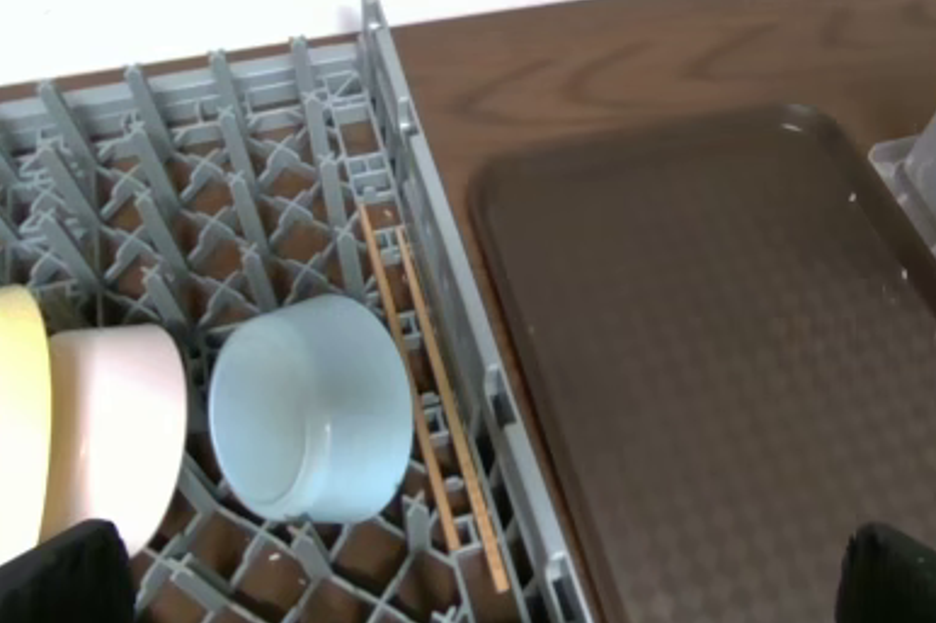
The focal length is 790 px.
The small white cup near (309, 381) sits 364 mm from the camera.
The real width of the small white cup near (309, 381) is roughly 102 mm.
